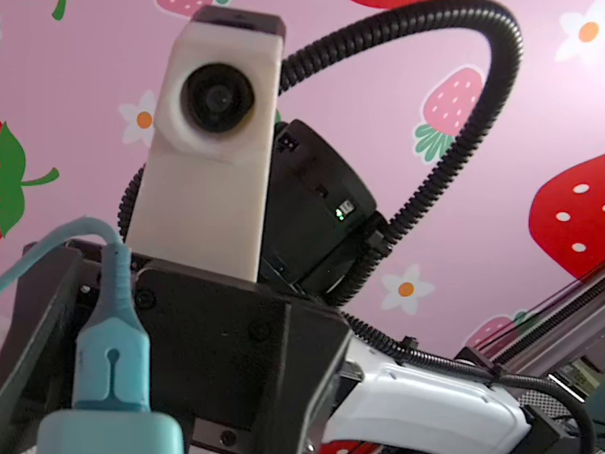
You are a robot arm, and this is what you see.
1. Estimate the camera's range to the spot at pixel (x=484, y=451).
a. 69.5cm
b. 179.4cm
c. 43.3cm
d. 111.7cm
c
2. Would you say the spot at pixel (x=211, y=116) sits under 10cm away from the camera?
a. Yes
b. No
b
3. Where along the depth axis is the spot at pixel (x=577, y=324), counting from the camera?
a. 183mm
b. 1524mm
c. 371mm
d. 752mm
d
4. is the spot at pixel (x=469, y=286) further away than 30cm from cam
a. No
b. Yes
b
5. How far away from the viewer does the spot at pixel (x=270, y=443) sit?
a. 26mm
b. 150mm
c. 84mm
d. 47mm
b
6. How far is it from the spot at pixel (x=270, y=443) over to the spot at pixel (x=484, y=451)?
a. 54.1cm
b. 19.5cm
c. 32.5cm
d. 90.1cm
c
